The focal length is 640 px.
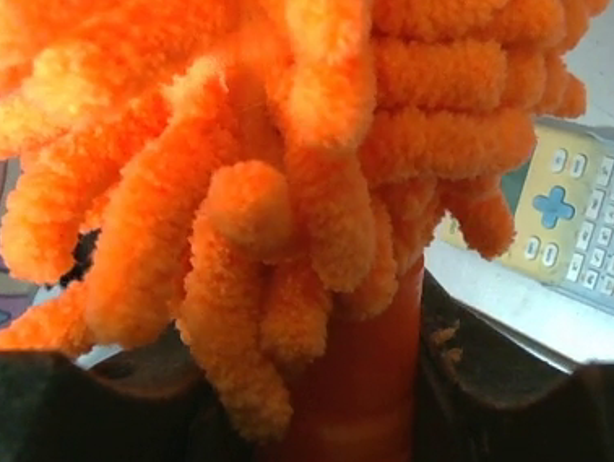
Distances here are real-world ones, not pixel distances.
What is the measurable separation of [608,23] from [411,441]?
0.292m

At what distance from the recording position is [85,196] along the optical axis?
7.7cm

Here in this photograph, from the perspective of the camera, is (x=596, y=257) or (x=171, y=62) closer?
(x=171, y=62)

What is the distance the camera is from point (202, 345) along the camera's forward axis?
72 mm

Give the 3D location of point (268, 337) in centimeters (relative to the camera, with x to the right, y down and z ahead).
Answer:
(-0.4, 1.1, 7.2)

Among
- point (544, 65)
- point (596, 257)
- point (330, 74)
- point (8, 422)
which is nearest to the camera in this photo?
point (8, 422)

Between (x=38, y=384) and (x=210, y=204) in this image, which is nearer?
(x=38, y=384)

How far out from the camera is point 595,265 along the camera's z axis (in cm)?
30.4

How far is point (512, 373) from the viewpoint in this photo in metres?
0.076

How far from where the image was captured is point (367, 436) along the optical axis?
0.089 m

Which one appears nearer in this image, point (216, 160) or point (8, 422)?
point (8, 422)

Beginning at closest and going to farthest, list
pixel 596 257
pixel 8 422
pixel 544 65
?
pixel 8 422 → pixel 544 65 → pixel 596 257

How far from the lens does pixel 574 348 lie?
32.8 cm

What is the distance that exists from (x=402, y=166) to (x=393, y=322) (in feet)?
0.077

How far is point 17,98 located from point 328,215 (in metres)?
0.037

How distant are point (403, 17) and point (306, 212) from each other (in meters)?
0.024

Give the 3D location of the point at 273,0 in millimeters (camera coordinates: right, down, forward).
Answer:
(-3, -23, 62)

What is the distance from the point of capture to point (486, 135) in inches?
2.99

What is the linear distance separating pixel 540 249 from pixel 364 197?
279 mm

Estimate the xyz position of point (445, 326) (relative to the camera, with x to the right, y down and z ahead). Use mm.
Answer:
(20, 14, 94)

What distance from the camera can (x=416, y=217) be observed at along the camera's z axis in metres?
0.081

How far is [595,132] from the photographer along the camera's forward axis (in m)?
0.311

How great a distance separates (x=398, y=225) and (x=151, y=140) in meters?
0.031
